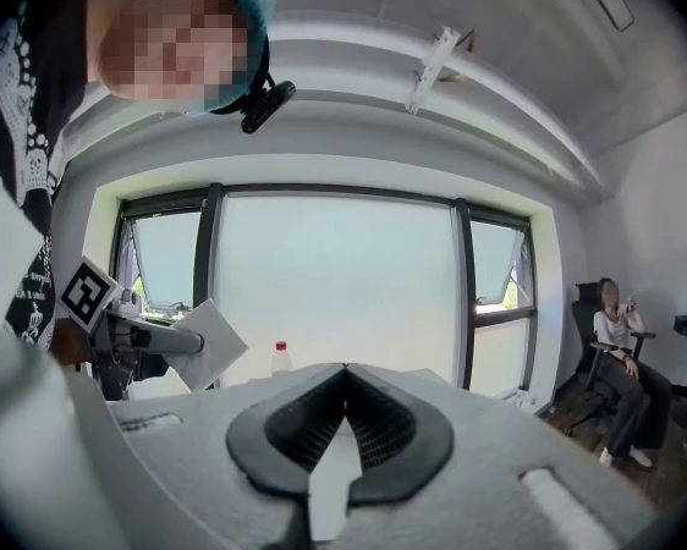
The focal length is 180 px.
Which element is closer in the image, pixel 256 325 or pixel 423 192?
pixel 256 325

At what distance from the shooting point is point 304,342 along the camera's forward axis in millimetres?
1056

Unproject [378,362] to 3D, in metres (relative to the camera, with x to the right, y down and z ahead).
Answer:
(0.219, 0.557, 1.106)

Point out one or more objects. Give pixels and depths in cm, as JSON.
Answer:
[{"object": "packet", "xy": [210, 342], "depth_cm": 20.3}]

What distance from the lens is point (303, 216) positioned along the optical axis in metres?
1.10

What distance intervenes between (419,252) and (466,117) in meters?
0.85

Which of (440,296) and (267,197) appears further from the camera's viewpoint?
(440,296)

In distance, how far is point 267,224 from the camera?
1.07 metres

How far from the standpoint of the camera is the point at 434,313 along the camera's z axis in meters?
1.18

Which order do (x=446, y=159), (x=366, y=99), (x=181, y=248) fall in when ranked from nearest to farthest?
(x=366, y=99) → (x=446, y=159) → (x=181, y=248)

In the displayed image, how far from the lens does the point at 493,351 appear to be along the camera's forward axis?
1.22 meters

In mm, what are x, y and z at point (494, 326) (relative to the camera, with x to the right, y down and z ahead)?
(1225, 433, 1230)

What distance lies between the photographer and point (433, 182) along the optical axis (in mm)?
984

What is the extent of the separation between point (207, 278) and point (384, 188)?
1.20 meters

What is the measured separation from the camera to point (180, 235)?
3.188 ft

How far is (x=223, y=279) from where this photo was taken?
101.2 cm

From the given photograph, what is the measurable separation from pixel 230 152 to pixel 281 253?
0.61 metres

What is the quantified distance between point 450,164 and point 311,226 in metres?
0.91
